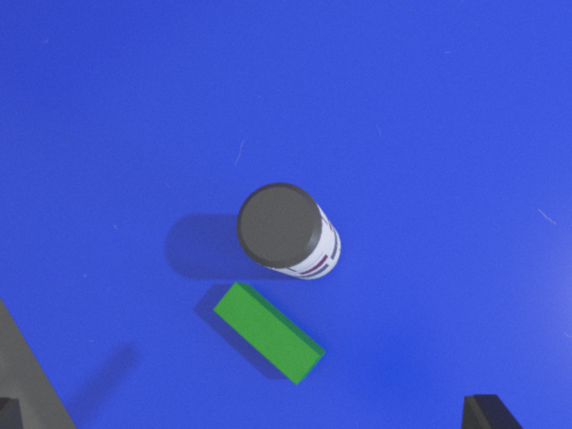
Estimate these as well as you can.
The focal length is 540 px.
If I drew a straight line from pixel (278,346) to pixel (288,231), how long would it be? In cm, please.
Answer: 12.0 cm
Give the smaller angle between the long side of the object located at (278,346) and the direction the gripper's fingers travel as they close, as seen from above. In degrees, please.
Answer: 40 degrees
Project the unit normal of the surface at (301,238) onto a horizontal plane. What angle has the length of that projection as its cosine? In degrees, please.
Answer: 90 degrees
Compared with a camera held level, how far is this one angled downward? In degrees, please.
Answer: 75 degrees
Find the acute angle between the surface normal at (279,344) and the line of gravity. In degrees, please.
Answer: 0 degrees
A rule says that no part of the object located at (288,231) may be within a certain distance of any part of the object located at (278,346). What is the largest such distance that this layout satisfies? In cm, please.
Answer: 3.0 cm
